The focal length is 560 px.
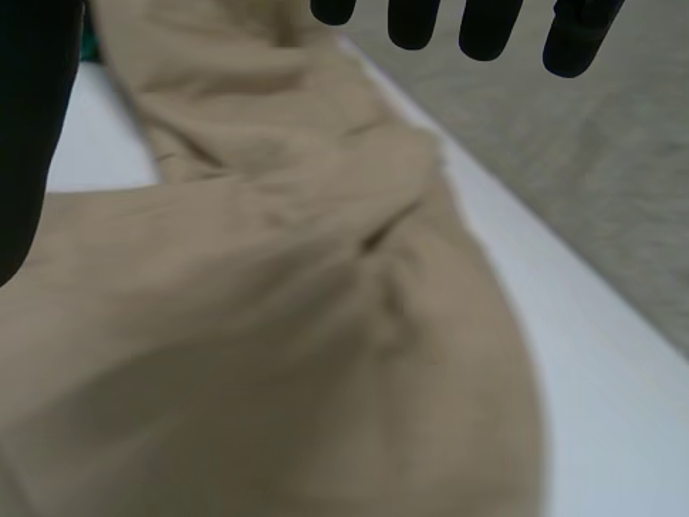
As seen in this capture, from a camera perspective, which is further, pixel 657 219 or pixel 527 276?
pixel 657 219

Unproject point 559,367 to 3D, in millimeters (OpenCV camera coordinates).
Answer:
(153, 78, 412)

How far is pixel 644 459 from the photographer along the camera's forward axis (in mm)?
385

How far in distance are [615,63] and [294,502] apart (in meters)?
0.616

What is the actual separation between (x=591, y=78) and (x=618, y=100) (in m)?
0.040

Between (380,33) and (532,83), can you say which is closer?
(532,83)

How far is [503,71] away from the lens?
2.344ft

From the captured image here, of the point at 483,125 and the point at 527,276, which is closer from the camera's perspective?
the point at 527,276

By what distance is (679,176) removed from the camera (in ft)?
2.003

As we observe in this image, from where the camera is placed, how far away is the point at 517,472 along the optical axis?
0.294m

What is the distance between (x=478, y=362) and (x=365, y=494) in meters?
0.131

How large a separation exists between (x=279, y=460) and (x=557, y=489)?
166mm

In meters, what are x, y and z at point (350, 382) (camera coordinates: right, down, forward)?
(0.002, 0.060, 0.273)

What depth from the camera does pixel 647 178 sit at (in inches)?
24.76

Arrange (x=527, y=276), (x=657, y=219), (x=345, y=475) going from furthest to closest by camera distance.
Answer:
(x=657, y=219)
(x=527, y=276)
(x=345, y=475)

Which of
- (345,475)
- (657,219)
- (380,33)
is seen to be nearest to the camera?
(345,475)

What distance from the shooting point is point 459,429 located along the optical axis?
291 mm

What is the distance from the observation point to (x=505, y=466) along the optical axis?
0.957 feet

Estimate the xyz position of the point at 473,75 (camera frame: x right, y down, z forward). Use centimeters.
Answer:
(16.8, -23.9, 73.8)

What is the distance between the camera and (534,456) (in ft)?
1.030

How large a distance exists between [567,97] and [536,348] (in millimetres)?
383

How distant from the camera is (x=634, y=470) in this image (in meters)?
0.366

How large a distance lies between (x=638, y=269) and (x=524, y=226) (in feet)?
0.440
